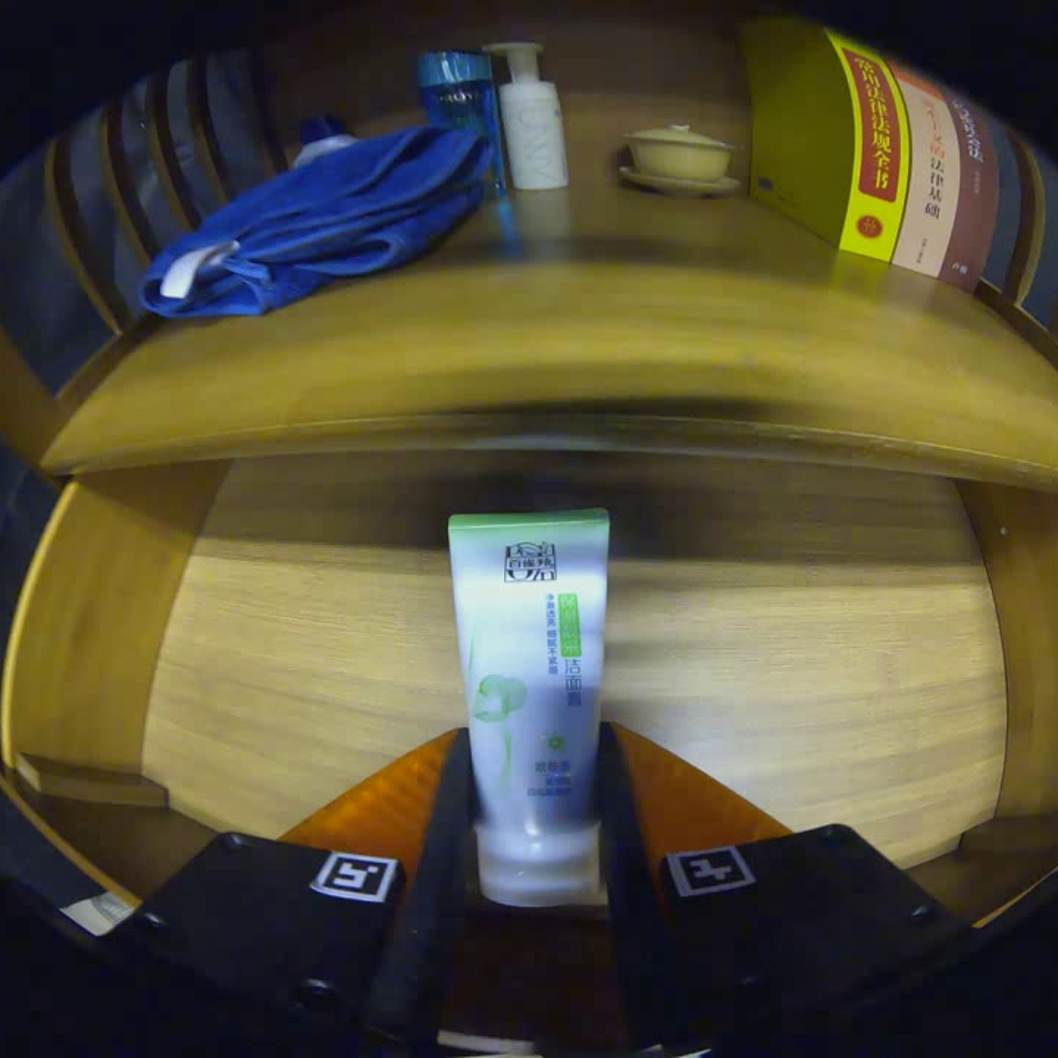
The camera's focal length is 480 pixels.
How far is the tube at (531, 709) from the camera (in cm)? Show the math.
True span ≈ 3.3 cm
Opposite edges: (469, 711), (600, 708)
Span in the image = √((600 - 469)² + (711 - 708)²) = 131 px
Depth = focal length × true span / span in the image = 480 × 3.3 / 131 = 12.1 cm
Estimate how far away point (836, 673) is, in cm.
19.4
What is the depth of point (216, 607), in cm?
24.6
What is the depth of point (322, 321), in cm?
16.1
